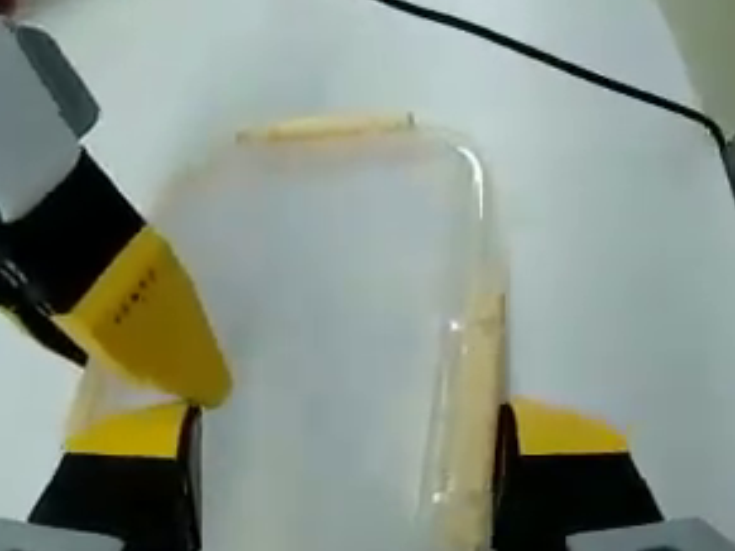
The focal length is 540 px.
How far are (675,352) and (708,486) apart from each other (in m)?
0.053

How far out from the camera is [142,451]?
0.094 meters

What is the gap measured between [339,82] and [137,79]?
0.538 feet

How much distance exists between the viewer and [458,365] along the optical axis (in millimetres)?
194

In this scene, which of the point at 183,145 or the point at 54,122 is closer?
the point at 54,122

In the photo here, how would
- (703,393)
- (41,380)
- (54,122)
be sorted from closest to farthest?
(54,122)
(703,393)
(41,380)

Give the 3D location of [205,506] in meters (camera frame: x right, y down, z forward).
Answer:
(-0.062, 0.094, 0.192)

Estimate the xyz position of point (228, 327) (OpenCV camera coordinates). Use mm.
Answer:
(-60, 24, 228)

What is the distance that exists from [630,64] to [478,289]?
146 millimetres

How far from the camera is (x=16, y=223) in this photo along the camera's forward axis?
0.254 ft

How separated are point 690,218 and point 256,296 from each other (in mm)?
188

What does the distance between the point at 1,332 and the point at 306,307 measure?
0.639 feet

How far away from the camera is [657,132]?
0.702ft

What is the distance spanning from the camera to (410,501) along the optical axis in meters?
0.177

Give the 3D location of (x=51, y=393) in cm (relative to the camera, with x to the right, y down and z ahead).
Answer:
(-15.7, 6.7, 23.4)

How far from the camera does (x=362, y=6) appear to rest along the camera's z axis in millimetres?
310

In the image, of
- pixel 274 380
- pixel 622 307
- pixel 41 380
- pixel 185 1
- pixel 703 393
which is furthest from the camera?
pixel 185 1

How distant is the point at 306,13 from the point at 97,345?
29.5cm

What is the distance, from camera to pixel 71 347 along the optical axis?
0.146 metres

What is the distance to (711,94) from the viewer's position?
3.891 feet

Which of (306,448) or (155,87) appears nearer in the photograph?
(306,448)

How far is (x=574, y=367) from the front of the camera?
18.3 cm

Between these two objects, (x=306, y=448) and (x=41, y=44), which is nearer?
(x=41, y=44)
